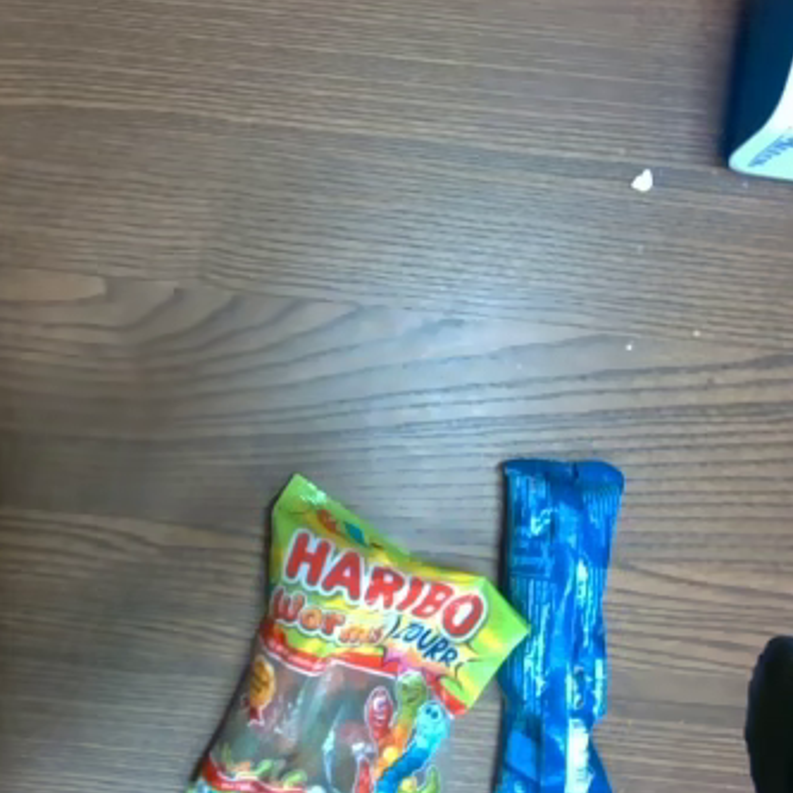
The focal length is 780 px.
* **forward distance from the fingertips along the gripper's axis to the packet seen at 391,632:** 22 cm
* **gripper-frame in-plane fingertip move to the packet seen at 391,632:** 3 cm right; 19 cm down
